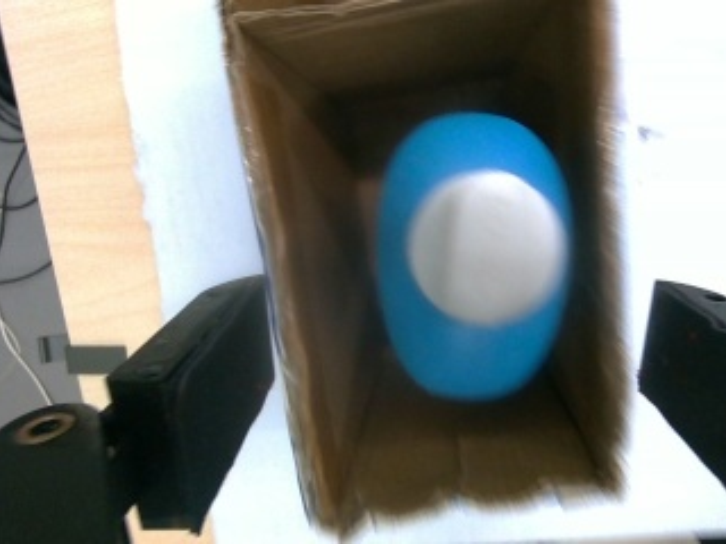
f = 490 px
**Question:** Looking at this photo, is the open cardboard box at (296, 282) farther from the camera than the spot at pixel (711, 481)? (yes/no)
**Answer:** No.

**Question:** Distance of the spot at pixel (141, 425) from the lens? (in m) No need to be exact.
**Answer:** 0.07 m, roughly.

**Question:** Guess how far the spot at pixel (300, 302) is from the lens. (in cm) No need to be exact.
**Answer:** The depth is 15 cm.

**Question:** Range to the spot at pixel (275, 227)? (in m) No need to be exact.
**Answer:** Roughly 0.14 m.

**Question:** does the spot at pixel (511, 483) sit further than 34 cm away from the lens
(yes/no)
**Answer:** No.

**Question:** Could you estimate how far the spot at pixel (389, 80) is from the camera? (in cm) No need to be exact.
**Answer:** Estimated at 23 cm.

